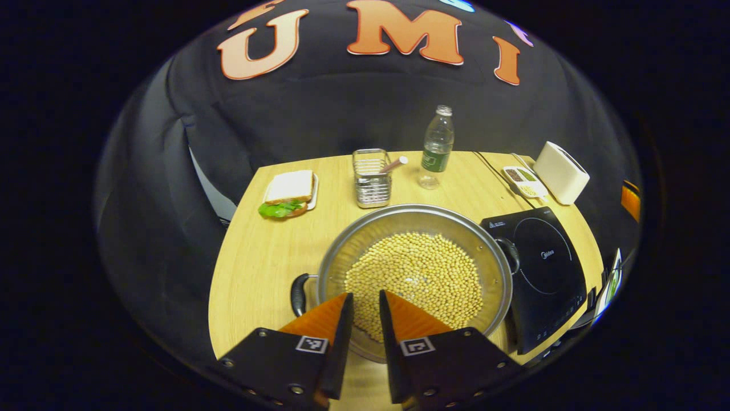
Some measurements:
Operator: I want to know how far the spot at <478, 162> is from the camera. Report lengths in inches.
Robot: 19.0 inches
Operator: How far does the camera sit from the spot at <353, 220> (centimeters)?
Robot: 36.1 centimeters
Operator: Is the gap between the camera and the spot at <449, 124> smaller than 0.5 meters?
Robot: yes
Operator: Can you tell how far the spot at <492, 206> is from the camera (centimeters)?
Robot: 36.1 centimeters
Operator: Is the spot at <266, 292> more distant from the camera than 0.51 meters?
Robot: no
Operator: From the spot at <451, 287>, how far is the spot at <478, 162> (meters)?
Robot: 0.455 meters
